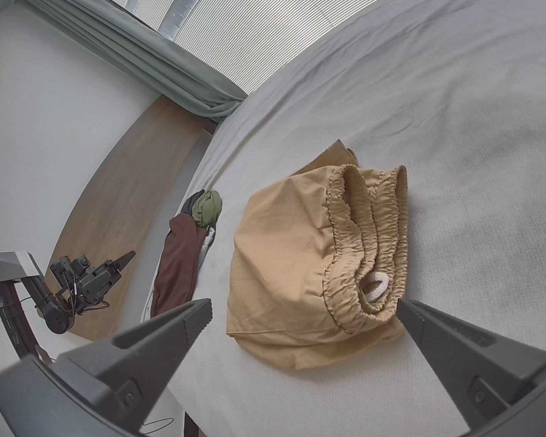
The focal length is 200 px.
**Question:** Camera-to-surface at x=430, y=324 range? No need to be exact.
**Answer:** approx. 0.06 m

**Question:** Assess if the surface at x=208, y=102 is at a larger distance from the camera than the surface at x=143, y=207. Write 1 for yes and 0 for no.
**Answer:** 1

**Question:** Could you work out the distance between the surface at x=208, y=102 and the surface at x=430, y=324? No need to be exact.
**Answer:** approx. 1.48 m

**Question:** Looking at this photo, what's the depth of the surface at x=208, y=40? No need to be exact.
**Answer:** approx. 0.93 m

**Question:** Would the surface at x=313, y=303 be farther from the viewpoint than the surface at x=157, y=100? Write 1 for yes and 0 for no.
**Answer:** 0

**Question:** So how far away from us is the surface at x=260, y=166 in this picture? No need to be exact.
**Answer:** approx. 0.46 m

